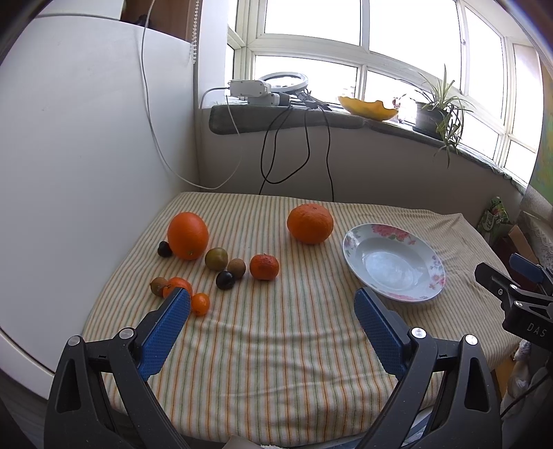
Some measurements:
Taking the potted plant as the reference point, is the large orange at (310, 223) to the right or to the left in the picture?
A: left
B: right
A
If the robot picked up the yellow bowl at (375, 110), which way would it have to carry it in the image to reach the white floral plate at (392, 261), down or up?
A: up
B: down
B
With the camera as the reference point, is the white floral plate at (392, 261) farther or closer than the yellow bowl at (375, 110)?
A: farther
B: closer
B
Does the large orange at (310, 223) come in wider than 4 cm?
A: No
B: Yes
B
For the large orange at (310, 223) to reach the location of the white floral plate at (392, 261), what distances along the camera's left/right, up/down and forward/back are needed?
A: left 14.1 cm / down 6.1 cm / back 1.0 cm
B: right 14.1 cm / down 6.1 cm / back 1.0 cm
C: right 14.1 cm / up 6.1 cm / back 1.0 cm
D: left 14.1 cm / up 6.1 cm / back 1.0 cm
B
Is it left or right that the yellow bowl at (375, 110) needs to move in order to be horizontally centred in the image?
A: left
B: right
A
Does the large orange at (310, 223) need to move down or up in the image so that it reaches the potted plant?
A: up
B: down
A
